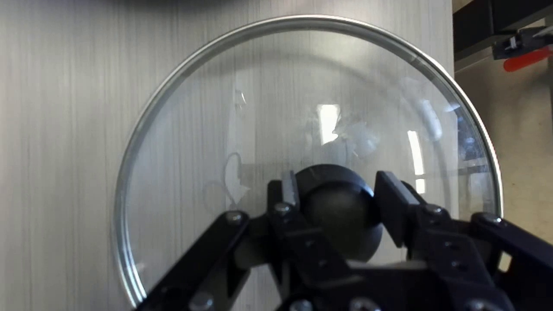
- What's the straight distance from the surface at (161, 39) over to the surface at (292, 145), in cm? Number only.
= 12.8
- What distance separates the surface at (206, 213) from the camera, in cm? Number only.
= 23.9
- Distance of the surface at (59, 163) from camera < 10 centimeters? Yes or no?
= no
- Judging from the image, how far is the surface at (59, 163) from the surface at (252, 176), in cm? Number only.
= 14.3
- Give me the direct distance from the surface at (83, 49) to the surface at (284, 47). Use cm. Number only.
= 15.2
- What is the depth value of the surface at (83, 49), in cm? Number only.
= 23.8
